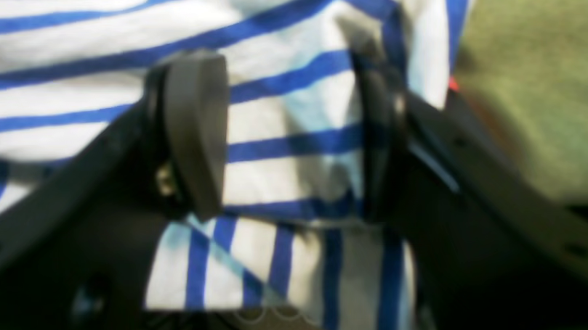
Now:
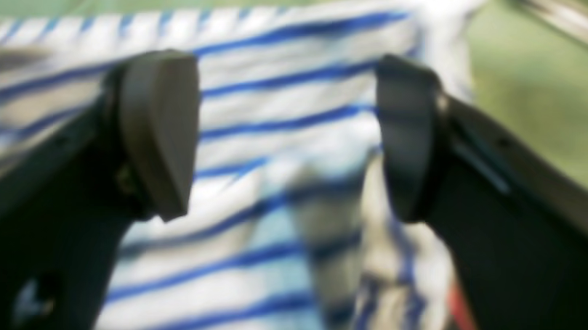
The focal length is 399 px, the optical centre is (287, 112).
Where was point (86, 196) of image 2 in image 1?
on the gripper
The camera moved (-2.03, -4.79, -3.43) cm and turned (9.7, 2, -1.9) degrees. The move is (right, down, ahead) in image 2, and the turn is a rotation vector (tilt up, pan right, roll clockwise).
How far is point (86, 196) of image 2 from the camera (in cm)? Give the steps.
Same point in image 1: it moves with the camera, so can't triangulate
Depth by eye ≈ 7.5 cm
